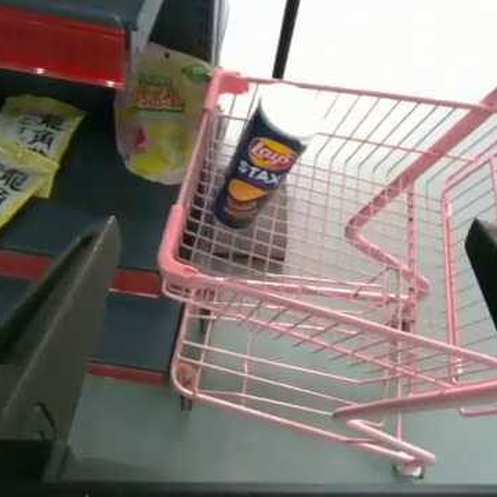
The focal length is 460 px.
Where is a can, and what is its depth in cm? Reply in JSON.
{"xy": [278, 131], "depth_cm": 44.7}
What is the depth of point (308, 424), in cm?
107.0
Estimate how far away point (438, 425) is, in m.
1.15
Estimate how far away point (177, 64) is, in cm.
63.0
